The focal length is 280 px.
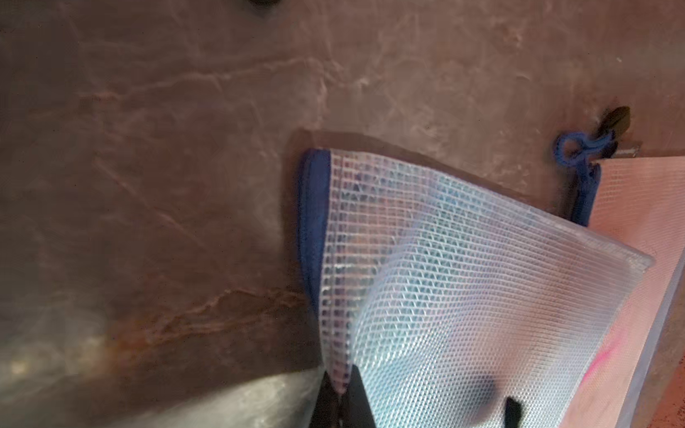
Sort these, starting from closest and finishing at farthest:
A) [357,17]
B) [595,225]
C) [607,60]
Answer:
[357,17], [607,60], [595,225]

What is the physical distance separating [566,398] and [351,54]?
24.7 centimetres

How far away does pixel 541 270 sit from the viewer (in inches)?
5.59

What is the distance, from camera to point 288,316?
9.0 cm

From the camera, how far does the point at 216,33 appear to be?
6.4 cm

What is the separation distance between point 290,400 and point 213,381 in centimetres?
3.0

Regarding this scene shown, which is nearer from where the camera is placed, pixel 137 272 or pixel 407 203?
pixel 137 272

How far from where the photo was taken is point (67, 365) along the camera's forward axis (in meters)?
0.065

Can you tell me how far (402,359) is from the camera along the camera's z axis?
0.113 meters

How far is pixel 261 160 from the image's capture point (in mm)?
75

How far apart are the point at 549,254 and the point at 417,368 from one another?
0.089 metres

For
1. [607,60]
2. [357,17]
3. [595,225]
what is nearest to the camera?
[357,17]

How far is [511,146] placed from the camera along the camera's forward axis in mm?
119

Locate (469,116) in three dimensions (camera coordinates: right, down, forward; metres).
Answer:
(0.047, -0.034, 0.105)

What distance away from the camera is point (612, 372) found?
261mm

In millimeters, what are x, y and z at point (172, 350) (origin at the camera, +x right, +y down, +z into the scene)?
(-47, 35, 76)

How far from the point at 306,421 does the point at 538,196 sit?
14.1 cm

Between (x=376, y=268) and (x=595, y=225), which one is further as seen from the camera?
(x=595, y=225)

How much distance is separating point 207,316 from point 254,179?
1.53 inches

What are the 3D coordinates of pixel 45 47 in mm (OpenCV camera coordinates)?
(-55, -29, 52)

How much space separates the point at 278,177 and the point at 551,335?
179 mm

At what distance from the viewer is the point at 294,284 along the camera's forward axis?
88 mm

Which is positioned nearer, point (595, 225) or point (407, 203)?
point (407, 203)
